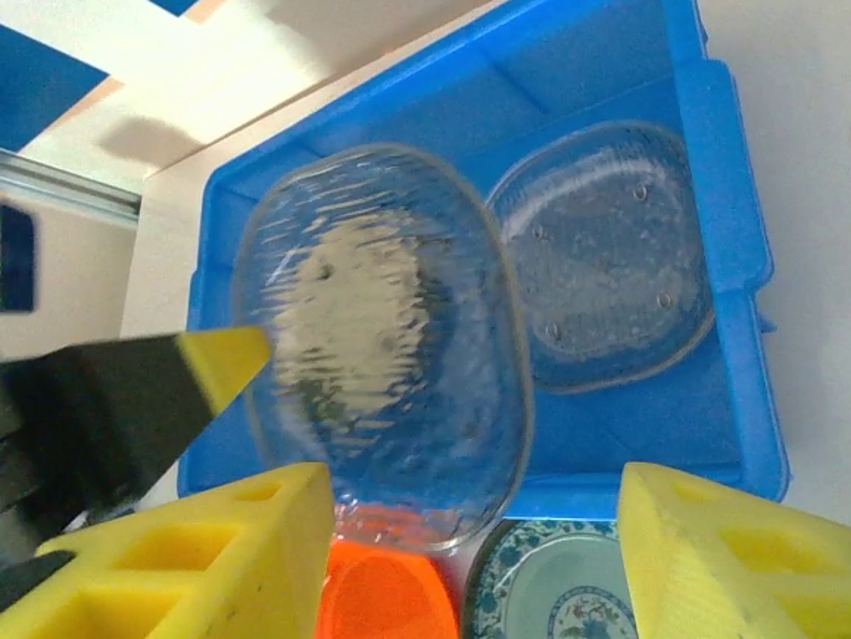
Q1. Can you confirm the jaws are lined up with the blue plastic bin at pixel (599, 43) to within 4.9 centimetres?
A1. no

Q2. Would the gripper still be short of the blue plastic bin at pixel (599, 43) after advancing 40 centimetres in the direction it points?
A2. no

